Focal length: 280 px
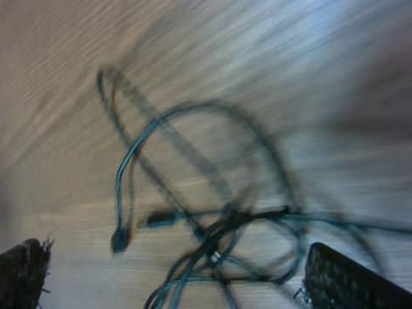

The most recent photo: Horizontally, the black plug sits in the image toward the left.
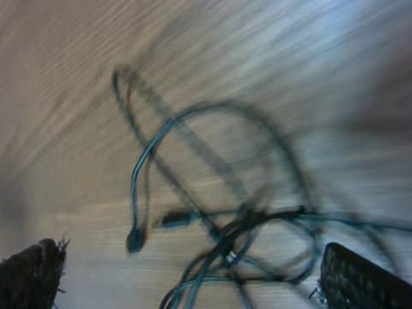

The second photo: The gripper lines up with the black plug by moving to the left.
